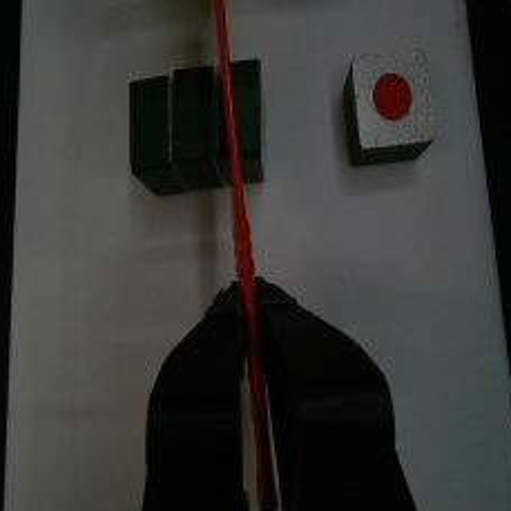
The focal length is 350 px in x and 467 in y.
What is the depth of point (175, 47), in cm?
20.6
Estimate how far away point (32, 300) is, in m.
0.203
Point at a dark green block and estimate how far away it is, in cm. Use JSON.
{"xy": [150, 99], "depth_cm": 16.3}
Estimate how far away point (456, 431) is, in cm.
16.9
